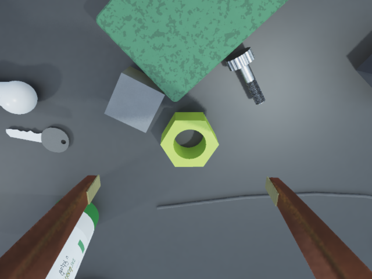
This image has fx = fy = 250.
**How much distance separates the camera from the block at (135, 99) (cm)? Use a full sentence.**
From the lens, the block at (135, 99) is about 16.0 cm away.

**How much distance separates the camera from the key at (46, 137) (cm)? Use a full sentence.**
The key at (46, 137) has a depth from the camera of 19.8 cm.

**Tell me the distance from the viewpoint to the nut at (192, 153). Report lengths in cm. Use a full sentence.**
The estimated depth of the nut at (192, 153) from the camera is 19.9 cm.

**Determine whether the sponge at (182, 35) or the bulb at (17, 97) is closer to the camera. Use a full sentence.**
The sponge at (182, 35) and the bulb at (17, 97) differ in depth, and the closer of them is the sponge.

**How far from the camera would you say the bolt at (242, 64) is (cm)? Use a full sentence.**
Along the camera's viewing axis, the bolt at (242, 64) is 16.4 cm out.

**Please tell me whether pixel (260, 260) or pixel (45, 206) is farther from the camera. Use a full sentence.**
Ranking pixel (260, 260) and pixel (45, 206) by depth, the farther comes out as pixel (260, 260).

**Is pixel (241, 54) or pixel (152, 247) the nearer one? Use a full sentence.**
Between pixel (241, 54) and pixel (152, 247), the one that comes first in depth is pixel (241, 54).

